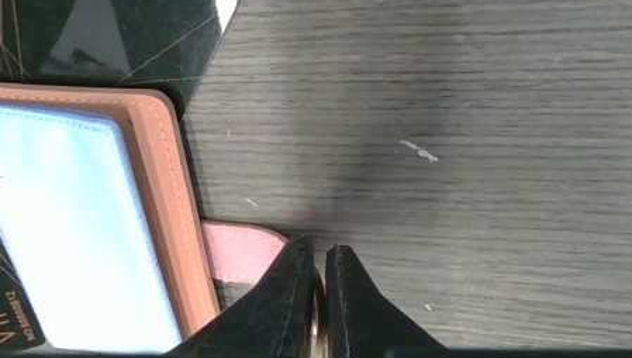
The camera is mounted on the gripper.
The z-distance from the camera to the surface at x=72, y=99 is 15 centimetres.
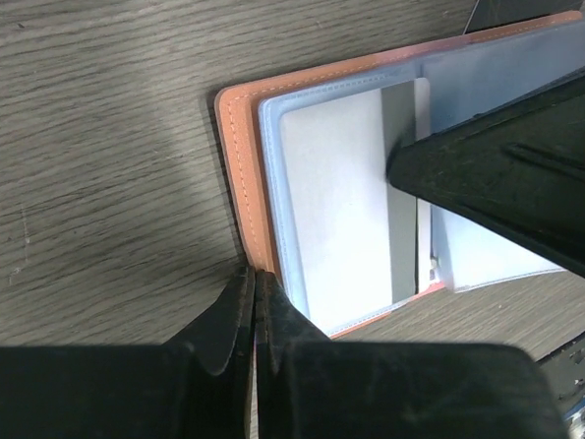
The z-distance from the camera to the surface at x=103, y=117 is 11 centimetres.
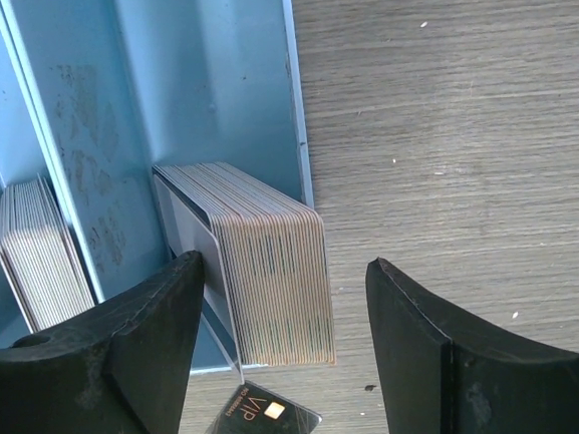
The z-distance from the camera to the surface at x=157, y=230 is 18 centimetres.
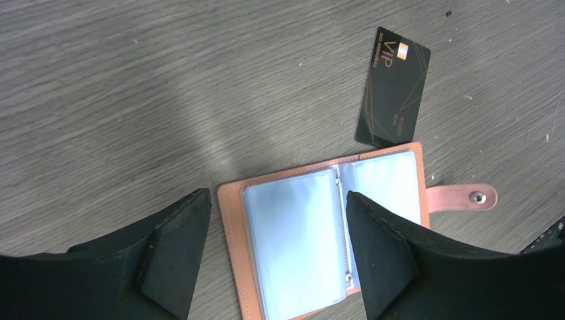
The z-distance from the camera to the surface at x=208, y=77 is 17 centimetres.
